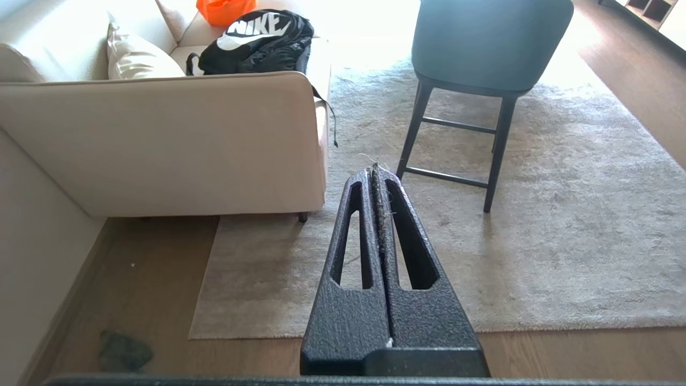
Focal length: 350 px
1. Of the two, the point at (451, 139) and the point at (484, 75), which one is farther back?
the point at (451, 139)
2. Quick one: the point at (251, 277) nearer the lens than the point at (501, 351)? Return a boolean.
false
3. Compute the depth of the point at (28, 103) in camera coordinates. (in metres) A rough figure will do.
~0.9 m
4. Depth check: is the point at (493, 164) in front of the point at (339, 36) from the camera's point of view? Return a boolean.
true
5. what's the real distance the point at (451, 139) to the point at (251, 277)
(in metres) A rough figure will do.
~1.1 m
